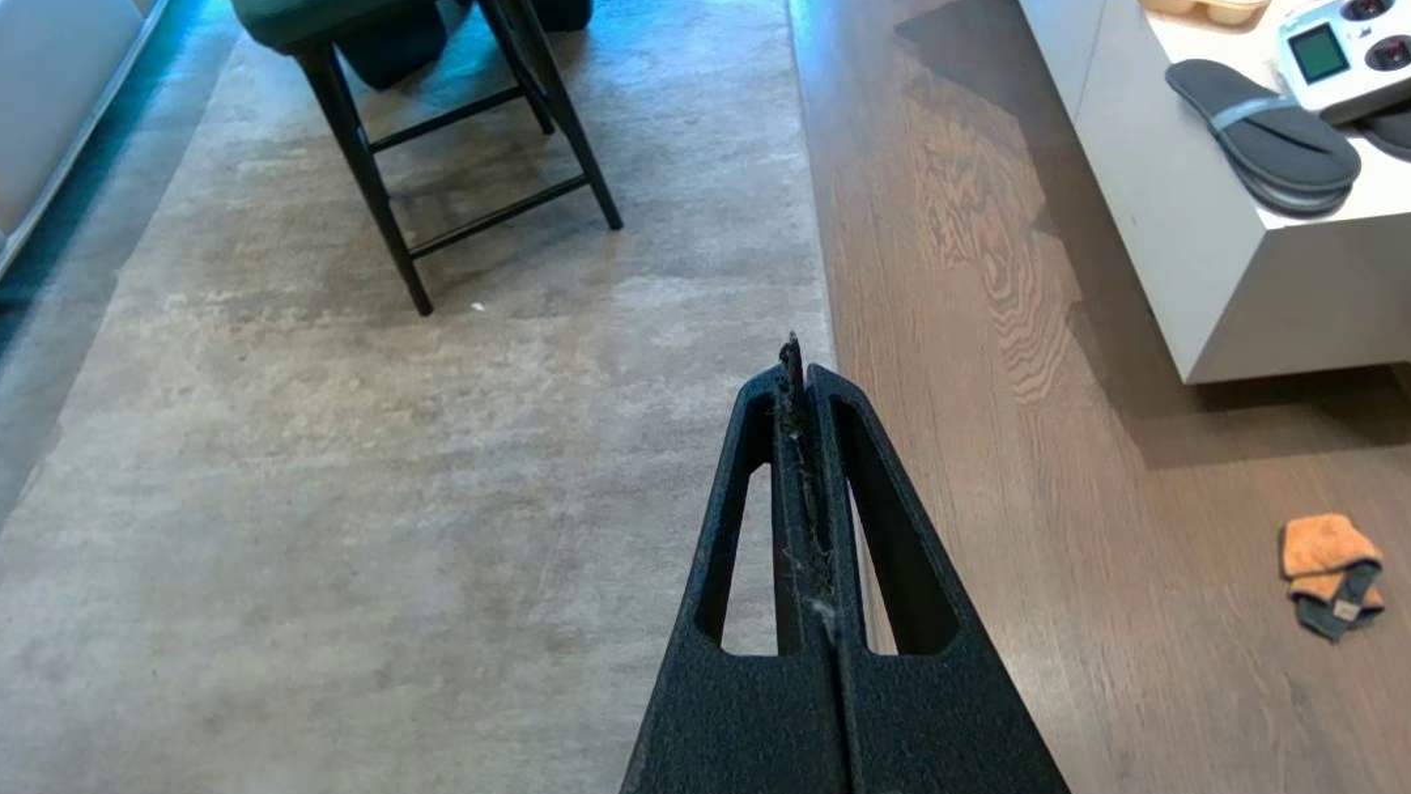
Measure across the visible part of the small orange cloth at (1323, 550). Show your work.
Real span ≈ 11.0 cm
Opposite edges: (1287, 578), (1354, 528)
Apparent span = √((1354 - 1287)² + (578 - 528)²) = 84 px
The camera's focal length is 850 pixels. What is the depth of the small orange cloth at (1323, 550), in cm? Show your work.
Distance from the camera = focal length · real span / apparent span = 850 · 11.0 / 84 = 111.3 cm
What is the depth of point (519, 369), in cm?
149.4
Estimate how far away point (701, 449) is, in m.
1.350
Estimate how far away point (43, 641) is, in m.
1.315
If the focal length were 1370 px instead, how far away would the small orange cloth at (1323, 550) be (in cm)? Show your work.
Distance from the camera = focal length · real span / apparent span = 1370 · 11.0 / 84 = 179.4 cm
